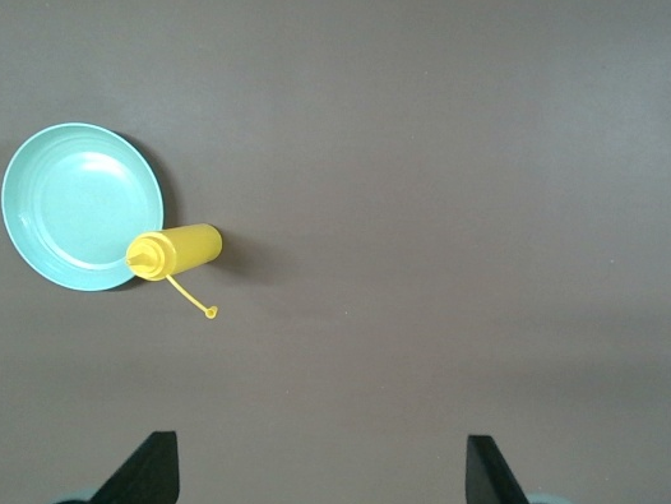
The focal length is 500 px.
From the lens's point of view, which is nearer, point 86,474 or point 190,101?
point 190,101

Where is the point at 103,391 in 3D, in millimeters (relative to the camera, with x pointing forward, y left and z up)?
(656, 304, -183)

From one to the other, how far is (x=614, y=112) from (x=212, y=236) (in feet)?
1.576

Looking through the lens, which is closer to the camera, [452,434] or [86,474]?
[452,434]

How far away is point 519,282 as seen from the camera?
57.9cm

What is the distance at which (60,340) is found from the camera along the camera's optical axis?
65.4 cm

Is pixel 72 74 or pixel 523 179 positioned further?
pixel 72 74

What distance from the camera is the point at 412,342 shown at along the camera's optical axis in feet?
1.974

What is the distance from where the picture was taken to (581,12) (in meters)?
0.536

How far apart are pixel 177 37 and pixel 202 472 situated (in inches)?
21.60

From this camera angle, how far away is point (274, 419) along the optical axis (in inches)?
24.99

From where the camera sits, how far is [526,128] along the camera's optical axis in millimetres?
557

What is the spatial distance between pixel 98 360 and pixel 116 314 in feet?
0.225

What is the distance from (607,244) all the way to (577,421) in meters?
0.223

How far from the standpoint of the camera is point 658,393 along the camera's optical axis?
1.892 ft

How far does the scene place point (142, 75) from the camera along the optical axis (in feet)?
1.965

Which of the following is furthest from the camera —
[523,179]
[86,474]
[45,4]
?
[86,474]

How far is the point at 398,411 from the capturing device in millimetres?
615

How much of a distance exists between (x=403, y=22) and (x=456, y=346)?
38.3 cm

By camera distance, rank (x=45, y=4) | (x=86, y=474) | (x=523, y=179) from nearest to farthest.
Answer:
(x=523, y=179) < (x=45, y=4) < (x=86, y=474)

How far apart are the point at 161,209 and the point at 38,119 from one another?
0.193 metres

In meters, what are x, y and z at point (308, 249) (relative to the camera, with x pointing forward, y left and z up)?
(0.601, 0.033, 0.003)

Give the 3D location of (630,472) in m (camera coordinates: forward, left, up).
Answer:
(0.592, -0.372, -0.279)
